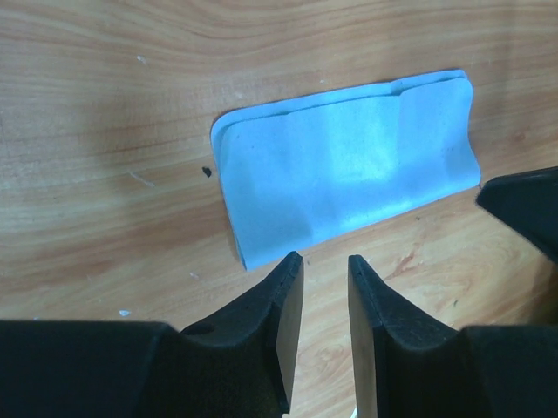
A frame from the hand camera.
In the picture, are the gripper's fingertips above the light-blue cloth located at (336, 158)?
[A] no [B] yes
A
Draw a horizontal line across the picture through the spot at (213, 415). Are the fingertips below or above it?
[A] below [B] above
B
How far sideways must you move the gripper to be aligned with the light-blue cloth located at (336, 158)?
Right 5 mm
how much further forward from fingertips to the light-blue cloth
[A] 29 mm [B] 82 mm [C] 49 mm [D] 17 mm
C
